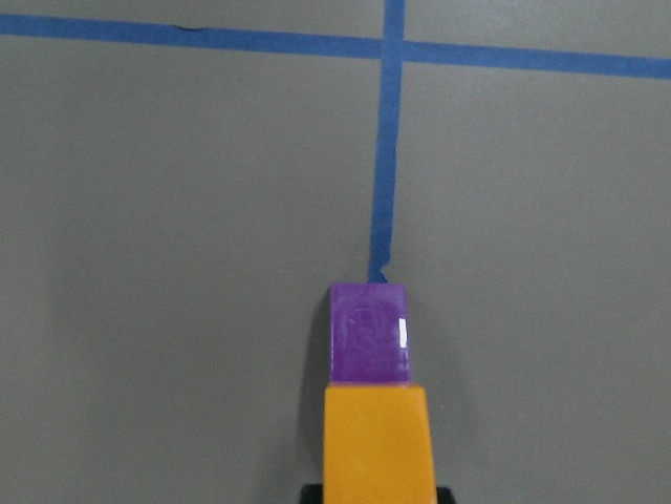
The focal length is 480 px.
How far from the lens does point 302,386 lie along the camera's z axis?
0.217m

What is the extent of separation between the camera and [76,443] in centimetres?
21.4

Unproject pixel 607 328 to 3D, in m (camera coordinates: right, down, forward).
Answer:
(0.124, 0.036, 0.222)

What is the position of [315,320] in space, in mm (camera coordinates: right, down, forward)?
(-10, 32, 219)

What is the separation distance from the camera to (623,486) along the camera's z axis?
21.7 centimetres

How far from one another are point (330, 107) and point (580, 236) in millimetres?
130

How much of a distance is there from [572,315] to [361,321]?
104 mm

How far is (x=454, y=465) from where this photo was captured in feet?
0.709

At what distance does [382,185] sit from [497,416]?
11.7 cm

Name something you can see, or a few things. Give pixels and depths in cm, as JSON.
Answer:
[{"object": "orange block", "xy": [377, 440], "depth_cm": 14.7}]

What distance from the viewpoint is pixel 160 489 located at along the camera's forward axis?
21.3 cm

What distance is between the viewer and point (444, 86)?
0.228 m

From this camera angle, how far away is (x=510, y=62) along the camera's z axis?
229mm

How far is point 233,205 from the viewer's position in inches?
8.75

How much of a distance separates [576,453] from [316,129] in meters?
0.188
